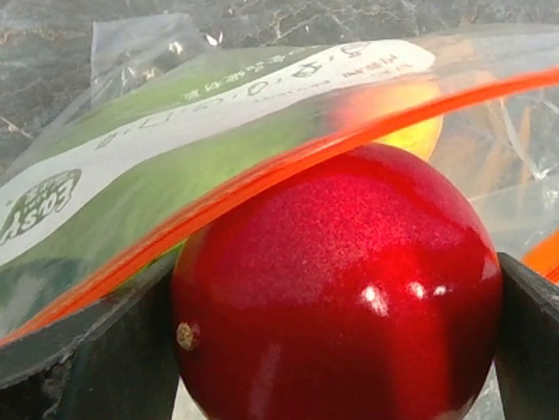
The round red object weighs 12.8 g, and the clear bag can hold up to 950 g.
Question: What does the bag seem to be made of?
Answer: The bag seems to be made of clear plastic.

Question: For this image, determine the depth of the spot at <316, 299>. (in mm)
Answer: 102

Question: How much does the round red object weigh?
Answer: The round red object weighs 12.8 g.

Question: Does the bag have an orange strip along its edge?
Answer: Yes, it does.

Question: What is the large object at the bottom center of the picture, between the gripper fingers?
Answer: A shiny red, round fruit, possibly a toy

